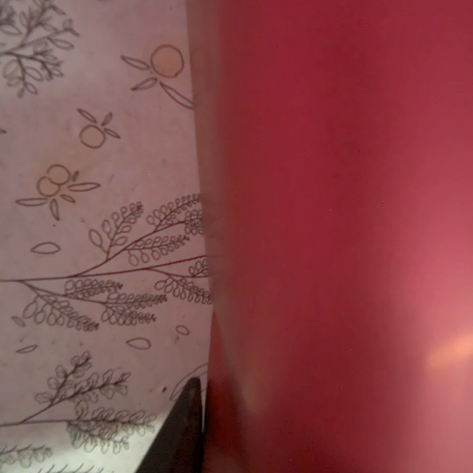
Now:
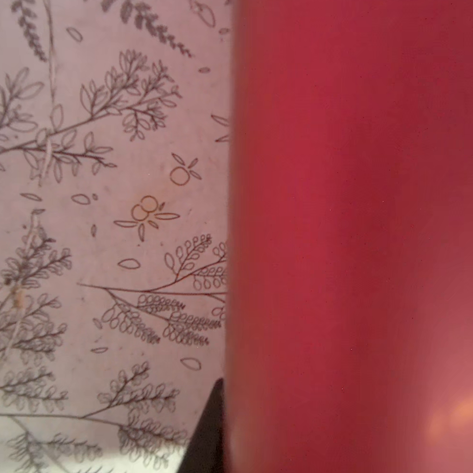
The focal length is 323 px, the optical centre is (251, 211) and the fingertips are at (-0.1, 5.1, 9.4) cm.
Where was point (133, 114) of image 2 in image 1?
[15, 61]
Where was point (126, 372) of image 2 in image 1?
[64, 367]
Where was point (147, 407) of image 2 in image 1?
[96, 396]
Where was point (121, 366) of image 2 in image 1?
[57, 361]
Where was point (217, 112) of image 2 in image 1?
[129, 52]
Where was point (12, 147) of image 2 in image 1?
out of view
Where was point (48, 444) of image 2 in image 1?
out of view
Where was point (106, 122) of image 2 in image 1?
out of view
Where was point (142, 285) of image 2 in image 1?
[66, 270]
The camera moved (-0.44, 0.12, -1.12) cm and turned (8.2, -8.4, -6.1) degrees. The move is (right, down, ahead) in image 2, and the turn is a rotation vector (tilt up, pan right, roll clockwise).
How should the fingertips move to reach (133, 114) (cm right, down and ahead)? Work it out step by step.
In image 1: (15, 61)
Lens distortion: small
Without the rotation = (15, 61) rotated by (-8.2, 8.4, 6.1) degrees = (103, 105)
Disparity in x = 103 - 133 = -30 px
Pixels from centre = 103 - 251 = -148 px
Depth = (focal length * move right - pixels from centre * move ahead) / disparity = (323 * (-0.44) - (-148) * (-1.12)) / (-30) = (-142.12 - 165.76) / (-30) = -307.88 / (-30) = 10.3 cm
Right of the camera ~ -3.8 cm
Down from the camera ~ -2.9 cm
Offset = (right, down, depth) - fingertips = (-3.8, -2.9, 10.3) - (-0.1, 5.1, 9.4) = (-3.7, -8.0, 0.9) cm
Would closing now pinch that exact spot? no
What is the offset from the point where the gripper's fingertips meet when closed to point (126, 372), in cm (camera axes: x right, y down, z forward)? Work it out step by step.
In image 1: (64, 367)
Lens distortion: small
Without the rotation = (64, 367) rotated by (-8.2, 8.4, 6.1) degrees = (94, 395)
Disparity in x = 94 - 126 = -32 px
Pixels from centre = 94 - 251 = -157 px
Depth = (focal length * move right - pixels from centre * move ahead) / disparity = (323 * (-0.44) - (-157) * (-1.12)) / (-32) = (-142.12 - 175.84) / (-32) = -317.96 / (-32) = 9.9 cm
Right of the camera ~ -3.8 cm
Down from the camera ~ 4.6 cm
Offset = (right, down, depth) - fingertips = (-3.8, 4.6, 9.9) - (-0.1, 5.1, 9.4) = (-3.7, -0.5, 0.5) cm
Would closing now pinch that exact spot? maybe
